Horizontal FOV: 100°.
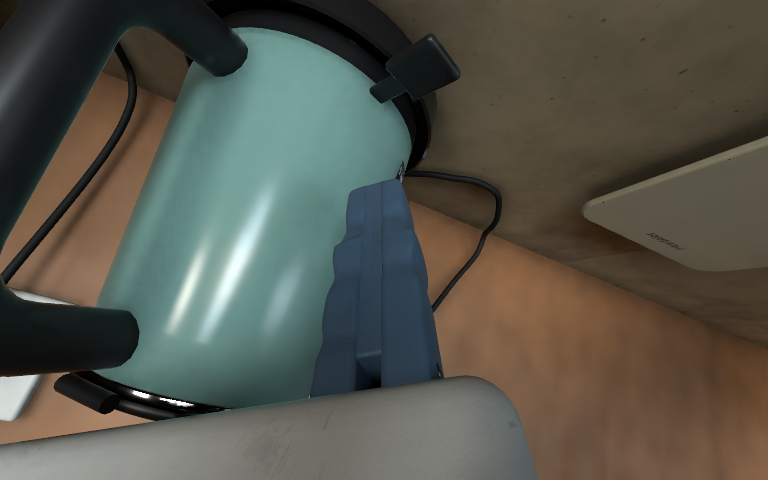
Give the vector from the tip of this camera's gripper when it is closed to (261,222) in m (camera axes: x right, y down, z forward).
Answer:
(-0.054, 0.007, 0.012)

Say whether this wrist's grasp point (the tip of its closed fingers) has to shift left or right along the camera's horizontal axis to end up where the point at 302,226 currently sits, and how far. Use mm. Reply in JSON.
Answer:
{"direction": "left", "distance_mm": 37}

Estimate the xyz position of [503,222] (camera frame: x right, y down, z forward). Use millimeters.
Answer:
(136, -20, 369)

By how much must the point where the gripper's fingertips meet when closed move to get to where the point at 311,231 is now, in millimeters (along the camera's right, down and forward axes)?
(-34, 10, 23)

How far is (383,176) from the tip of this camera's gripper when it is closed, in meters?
0.06

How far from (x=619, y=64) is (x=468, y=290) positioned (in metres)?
0.26

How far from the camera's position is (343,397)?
0.06 metres

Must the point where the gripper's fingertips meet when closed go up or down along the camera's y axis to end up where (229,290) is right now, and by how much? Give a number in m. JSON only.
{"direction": "down", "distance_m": 0.037}

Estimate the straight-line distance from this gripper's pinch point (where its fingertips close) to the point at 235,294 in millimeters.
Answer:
74

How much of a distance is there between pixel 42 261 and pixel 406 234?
1.055 ft

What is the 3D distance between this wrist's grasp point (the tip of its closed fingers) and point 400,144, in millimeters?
83

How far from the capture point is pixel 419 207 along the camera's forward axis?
0.38m

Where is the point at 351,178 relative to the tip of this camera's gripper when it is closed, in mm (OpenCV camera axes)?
(-15, -18, 37)

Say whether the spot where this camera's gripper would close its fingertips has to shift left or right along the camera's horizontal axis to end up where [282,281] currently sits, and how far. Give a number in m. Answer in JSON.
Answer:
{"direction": "left", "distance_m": 0.045}

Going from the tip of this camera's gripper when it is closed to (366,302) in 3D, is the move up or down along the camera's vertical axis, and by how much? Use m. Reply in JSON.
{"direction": "down", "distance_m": 0.031}

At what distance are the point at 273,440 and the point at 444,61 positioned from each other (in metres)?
0.16

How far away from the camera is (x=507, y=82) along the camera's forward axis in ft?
0.65

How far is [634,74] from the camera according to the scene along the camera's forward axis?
17.2cm

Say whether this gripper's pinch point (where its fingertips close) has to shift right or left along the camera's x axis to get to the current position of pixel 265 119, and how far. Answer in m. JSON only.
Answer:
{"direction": "left", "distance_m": 0.055}

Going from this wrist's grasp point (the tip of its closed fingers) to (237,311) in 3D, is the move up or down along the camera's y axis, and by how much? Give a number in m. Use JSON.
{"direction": "down", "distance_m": 0.046}
